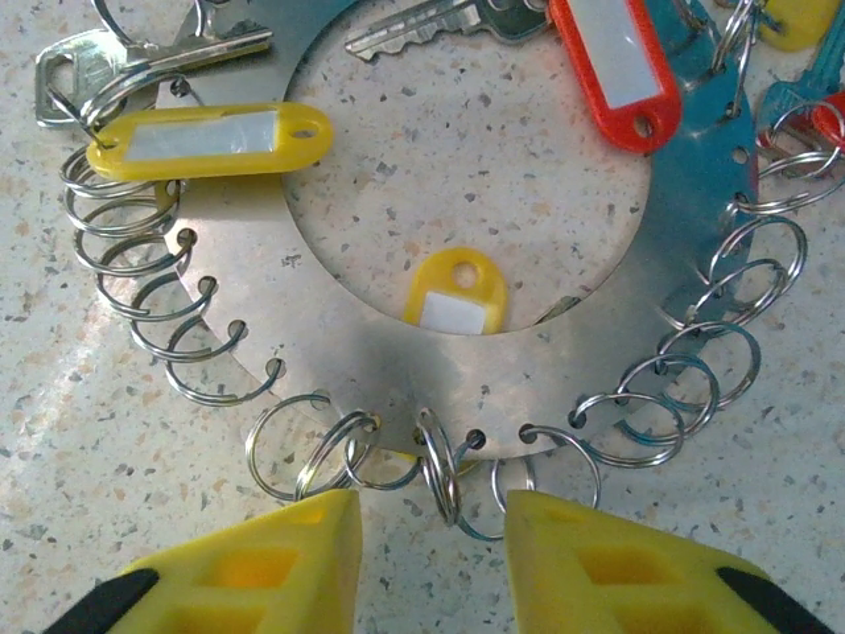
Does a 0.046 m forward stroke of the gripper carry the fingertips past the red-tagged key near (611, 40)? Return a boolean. false
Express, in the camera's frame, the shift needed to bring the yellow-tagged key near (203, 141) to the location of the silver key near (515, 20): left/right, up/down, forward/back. 0.067 m right, then 0.036 m up, then 0.018 m forward
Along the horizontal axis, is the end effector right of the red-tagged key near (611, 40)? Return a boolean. false
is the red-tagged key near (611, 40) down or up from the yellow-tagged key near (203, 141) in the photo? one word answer up
